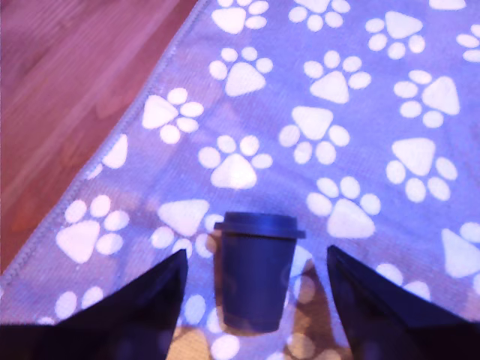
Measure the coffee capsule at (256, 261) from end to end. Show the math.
Real size ≈ 4.3 cm
Edge pixels: (252, 333), (259, 213)
Size in the image = sqrt((259 - 252)^2 + (333 - 213)^2) = 120 px
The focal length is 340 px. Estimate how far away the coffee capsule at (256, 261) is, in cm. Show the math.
Distance from the camera = focal length * real size / size in the image = 340 * 4.3 / 120 = 12.2 cm
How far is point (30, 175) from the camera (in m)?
0.170
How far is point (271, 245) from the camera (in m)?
0.121
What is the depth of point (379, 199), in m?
0.153
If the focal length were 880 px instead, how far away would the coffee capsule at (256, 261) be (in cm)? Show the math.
Distance from the camera = focal length * real size / size in the image = 880 * 4.3 / 120 = 31.5 cm
